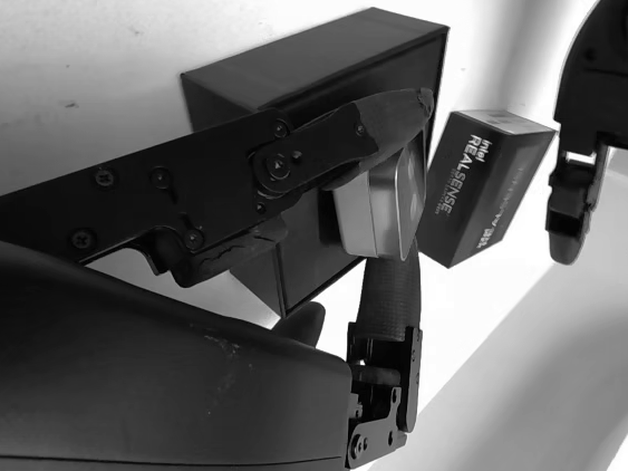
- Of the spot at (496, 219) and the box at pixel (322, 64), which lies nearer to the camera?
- The nearer to the camera, of the spot at (496, 219) and the box at pixel (322, 64), is the box at pixel (322, 64).
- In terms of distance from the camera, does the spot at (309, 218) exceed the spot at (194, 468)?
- yes
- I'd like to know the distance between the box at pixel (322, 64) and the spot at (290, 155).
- The actual distance between the box at pixel (322, 64) and the spot at (290, 155) is close to 58 millimetres.
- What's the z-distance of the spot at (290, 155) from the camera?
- The distance from the camera to the spot at (290, 155) is 92 millimetres.
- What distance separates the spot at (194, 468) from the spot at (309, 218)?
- The segment joining the spot at (194, 468) and the spot at (309, 218) has a length of 98 millimetres.
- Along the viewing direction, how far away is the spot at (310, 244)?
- The photo places the spot at (310, 244) at a depth of 161 millimetres.
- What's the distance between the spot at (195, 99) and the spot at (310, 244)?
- Measured point to point, the spot at (195, 99) and the spot at (310, 244) are 62 millimetres apart.
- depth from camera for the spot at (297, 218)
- From where the picture was taken, the spot at (297, 218) is about 148 millimetres away.
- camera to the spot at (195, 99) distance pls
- The distance from the camera to the spot at (195, 99) is 138 millimetres.
